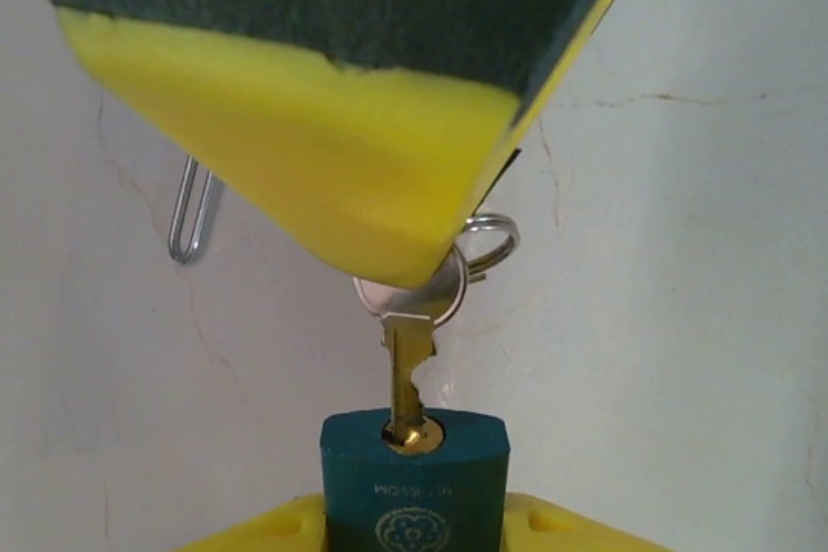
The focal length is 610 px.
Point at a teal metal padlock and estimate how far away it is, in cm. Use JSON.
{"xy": [414, 518], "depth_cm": 7.6}
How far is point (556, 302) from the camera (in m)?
0.18
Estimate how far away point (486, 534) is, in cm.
7.8
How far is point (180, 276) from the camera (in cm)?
27.1
